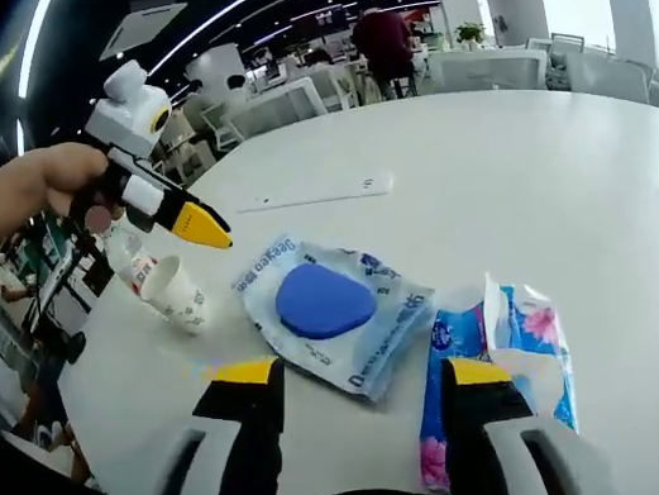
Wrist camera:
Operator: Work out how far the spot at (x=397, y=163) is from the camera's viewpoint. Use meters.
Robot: 0.448 m
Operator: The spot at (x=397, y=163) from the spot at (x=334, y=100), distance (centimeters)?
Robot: 202.4 cm
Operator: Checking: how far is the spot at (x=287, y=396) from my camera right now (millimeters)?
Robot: 213 mm
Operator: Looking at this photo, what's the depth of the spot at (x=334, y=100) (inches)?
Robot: 83.3 in
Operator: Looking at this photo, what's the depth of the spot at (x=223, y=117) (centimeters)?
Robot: 105.9 cm
